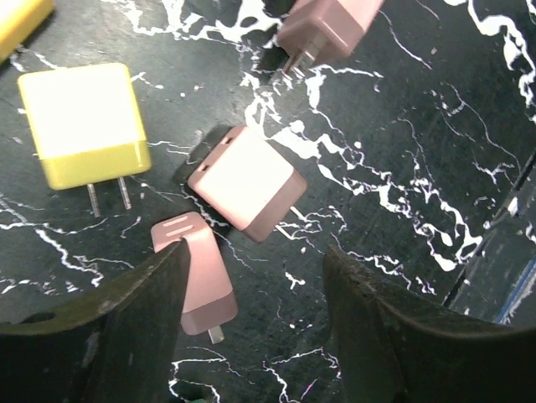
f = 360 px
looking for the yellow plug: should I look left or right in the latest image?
Left.
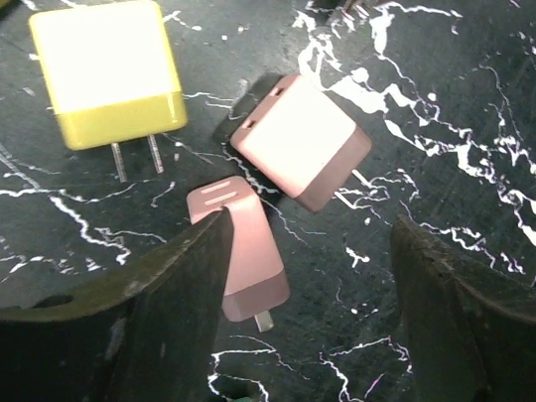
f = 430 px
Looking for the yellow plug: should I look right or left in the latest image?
Left.
